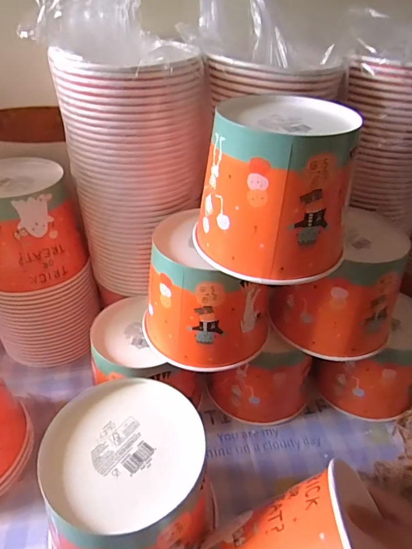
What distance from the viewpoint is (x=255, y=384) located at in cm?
52.3

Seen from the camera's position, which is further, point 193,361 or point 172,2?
point 172,2

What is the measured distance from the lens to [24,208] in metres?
0.482

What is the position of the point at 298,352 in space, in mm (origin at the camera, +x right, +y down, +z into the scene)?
(116, 98, 493)

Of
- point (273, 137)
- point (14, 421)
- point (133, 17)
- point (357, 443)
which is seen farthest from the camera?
point (357, 443)

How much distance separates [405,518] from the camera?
0.357 metres

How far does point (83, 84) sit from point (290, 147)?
0.758 feet

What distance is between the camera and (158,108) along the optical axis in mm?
414

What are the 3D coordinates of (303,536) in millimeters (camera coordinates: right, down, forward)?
(68, 183, 271)

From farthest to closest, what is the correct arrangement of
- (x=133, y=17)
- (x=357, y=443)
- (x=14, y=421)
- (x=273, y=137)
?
(x=357, y=443)
(x=14, y=421)
(x=133, y=17)
(x=273, y=137)

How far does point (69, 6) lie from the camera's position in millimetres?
394

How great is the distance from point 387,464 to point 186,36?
0.578m

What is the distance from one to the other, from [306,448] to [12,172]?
549 mm

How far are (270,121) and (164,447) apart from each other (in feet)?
1.003

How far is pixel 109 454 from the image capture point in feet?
1.051

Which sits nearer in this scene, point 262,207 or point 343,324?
point 262,207

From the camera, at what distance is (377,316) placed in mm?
460

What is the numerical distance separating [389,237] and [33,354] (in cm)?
53.1

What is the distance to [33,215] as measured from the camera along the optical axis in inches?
19.38

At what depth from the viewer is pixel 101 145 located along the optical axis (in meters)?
0.433

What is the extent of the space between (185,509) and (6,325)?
42.6cm

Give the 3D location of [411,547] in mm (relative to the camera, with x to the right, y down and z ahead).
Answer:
(185, 246, 350)
